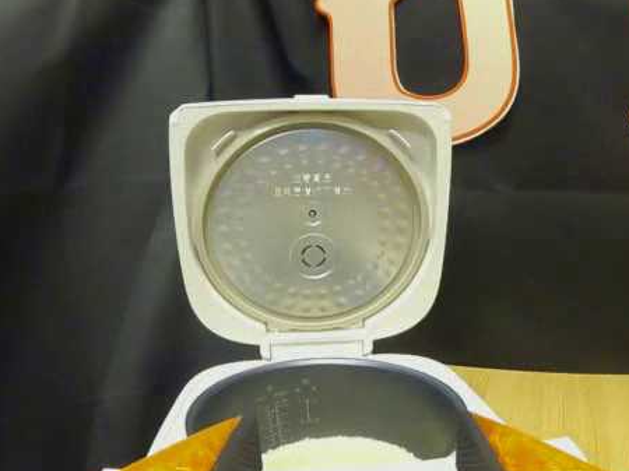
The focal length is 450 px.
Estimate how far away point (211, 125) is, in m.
0.346
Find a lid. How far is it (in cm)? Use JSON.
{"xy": [308, 176], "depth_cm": 37.4}
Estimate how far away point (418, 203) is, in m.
0.389
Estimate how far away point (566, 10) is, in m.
0.456
